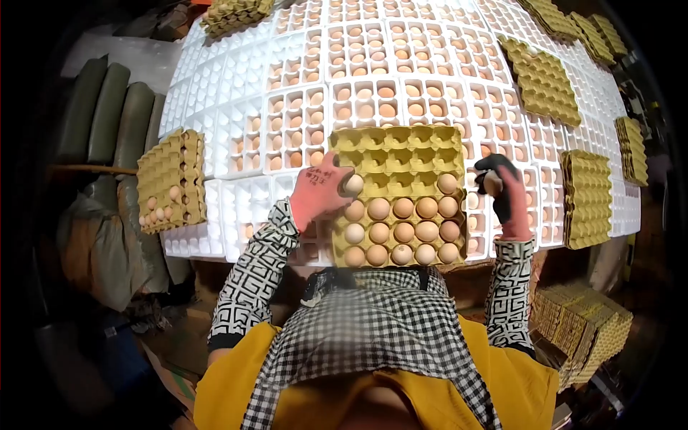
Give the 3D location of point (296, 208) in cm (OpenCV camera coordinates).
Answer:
(-8.0, -2.0, 34.4)

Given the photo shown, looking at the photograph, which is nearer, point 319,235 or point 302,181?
point 302,181

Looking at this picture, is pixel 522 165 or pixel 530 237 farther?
pixel 522 165

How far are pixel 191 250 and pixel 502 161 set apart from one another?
855 mm

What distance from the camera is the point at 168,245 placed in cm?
63.4

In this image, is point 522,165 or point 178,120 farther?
point 178,120

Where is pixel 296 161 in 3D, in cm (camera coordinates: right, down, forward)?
(-13.3, -16.0, 56.1)

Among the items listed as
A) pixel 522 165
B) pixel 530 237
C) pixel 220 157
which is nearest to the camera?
pixel 530 237

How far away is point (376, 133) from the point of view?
0.437 meters

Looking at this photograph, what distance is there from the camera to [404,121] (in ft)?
1.587

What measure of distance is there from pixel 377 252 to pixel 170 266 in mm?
1299

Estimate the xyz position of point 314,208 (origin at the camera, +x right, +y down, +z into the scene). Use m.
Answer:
(-0.052, -0.021, 0.356)

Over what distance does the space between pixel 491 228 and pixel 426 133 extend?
0.955 feet

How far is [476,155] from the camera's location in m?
0.463

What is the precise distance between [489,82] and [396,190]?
44.5 centimetres

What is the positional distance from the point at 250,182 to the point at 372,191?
343mm

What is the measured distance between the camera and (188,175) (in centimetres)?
50.2

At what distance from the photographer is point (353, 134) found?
431 millimetres

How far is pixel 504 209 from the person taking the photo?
0.285 m

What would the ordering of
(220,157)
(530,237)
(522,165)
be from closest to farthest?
(530,237), (522,165), (220,157)

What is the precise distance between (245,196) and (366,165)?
0.347 metres

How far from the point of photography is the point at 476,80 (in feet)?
1.422

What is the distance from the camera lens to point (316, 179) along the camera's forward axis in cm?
35.8
